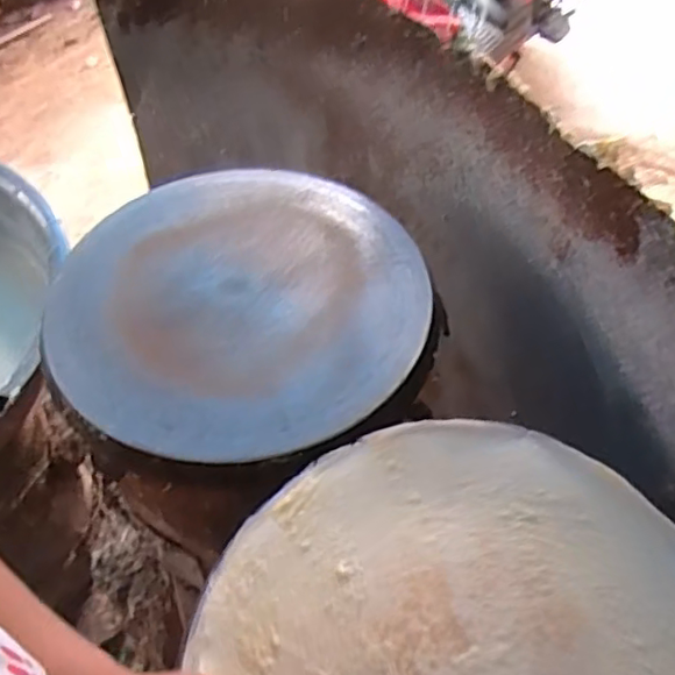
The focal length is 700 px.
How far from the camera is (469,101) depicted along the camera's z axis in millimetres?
773

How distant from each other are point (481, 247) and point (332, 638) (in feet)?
1.966

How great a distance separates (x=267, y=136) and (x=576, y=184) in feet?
1.948

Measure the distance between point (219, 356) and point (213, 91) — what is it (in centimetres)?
64.4

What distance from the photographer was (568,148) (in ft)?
2.105

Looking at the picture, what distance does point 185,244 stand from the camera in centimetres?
74.9

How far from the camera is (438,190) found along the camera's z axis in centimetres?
94.9

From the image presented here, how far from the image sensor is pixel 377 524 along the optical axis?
1.762ft

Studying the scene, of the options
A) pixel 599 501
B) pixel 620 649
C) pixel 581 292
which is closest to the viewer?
pixel 620 649

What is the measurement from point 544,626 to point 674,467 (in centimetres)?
28.9

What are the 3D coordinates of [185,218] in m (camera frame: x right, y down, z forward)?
(-0.168, -0.132, 0.775)

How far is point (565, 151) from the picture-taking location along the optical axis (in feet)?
2.142

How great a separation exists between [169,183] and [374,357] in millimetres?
355

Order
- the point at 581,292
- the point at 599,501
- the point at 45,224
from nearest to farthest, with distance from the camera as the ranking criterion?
the point at 599,501, the point at 581,292, the point at 45,224

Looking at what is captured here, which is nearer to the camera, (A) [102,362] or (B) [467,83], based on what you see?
(A) [102,362]

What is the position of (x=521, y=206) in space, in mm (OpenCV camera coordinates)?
(210, -149, 797)

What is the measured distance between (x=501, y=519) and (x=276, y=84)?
2.532 ft

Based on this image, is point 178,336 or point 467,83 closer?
point 178,336

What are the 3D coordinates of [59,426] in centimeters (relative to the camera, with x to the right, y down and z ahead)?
(-46.6, 15.0, 117.4)

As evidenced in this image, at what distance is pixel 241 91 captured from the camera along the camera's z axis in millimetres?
1107

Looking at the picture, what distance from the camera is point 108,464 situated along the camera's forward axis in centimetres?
63.1

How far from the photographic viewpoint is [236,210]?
2.526 feet
